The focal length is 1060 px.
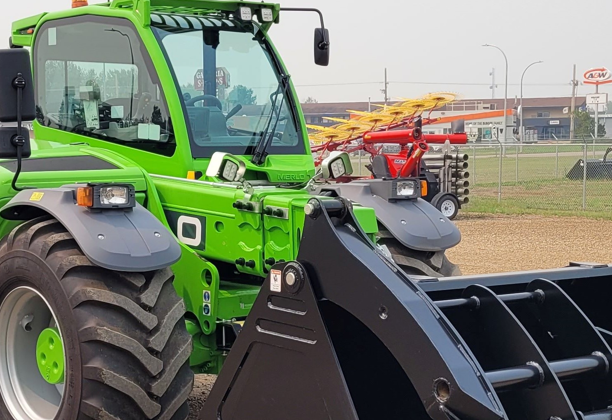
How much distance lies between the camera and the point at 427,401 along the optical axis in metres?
3.23

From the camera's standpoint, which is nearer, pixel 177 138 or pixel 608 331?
pixel 608 331

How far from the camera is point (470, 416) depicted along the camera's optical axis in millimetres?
3146

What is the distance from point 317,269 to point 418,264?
228 cm

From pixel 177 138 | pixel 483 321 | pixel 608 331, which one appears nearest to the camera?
pixel 483 321

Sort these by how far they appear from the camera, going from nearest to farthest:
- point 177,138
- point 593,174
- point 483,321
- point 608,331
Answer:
point 483,321, point 608,331, point 177,138, point 593,174

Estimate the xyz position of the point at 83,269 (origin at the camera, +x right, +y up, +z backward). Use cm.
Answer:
(-97, -26, -457)

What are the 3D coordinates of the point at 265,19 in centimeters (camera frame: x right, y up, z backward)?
(-23, 109, -604)

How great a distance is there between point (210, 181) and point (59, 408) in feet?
4.36

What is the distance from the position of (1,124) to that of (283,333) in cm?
282

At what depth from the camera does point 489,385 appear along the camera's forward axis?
3.25m

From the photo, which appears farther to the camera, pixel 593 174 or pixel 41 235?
pixel 593 174

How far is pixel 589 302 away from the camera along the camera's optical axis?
447 cm

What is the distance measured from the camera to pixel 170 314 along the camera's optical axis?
4.55m

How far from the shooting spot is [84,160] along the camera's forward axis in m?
5.56

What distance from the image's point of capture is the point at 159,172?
5.44 metres

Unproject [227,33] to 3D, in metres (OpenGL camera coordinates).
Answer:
(-0.44, 0.98, -5.86)

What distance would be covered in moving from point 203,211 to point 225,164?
0.95ft

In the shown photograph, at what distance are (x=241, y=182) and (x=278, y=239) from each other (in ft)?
1.69

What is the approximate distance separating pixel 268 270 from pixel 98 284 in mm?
758

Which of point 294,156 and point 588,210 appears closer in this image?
point 294,156

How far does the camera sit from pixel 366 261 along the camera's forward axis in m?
3.50

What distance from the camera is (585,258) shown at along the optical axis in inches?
574
